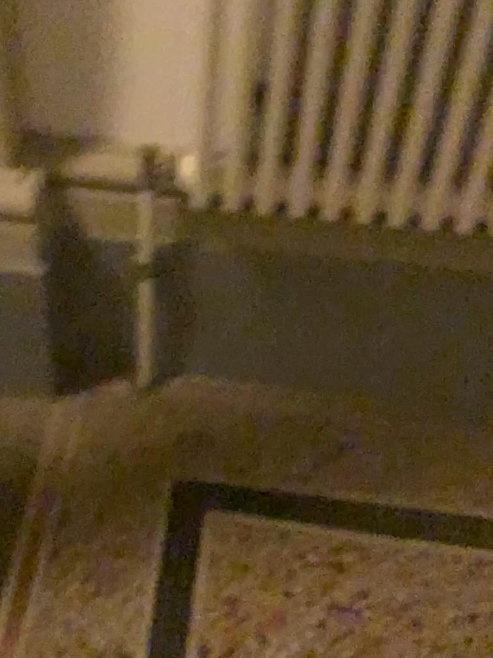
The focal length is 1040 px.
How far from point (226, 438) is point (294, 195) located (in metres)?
0.47

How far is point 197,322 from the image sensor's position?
1740 millimetres

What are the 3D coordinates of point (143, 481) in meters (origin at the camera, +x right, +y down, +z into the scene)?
(-0.16, 0.24, 1.64)

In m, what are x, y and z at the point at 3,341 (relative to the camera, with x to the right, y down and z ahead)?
(-0.39, 0.02, 1.65)

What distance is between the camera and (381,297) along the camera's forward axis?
5.48 feet

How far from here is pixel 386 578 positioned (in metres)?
1.55

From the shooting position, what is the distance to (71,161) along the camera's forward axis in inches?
60.3

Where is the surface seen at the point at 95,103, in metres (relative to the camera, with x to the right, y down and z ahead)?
(-0.22, -0.33, 1.50)

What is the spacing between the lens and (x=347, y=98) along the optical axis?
1.33 m

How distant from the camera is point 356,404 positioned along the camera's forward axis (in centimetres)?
178

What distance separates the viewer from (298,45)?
1.33m

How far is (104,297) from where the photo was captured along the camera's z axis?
1.71m

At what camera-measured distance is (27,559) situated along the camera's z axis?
1.51 metres

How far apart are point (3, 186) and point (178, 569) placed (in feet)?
2.01
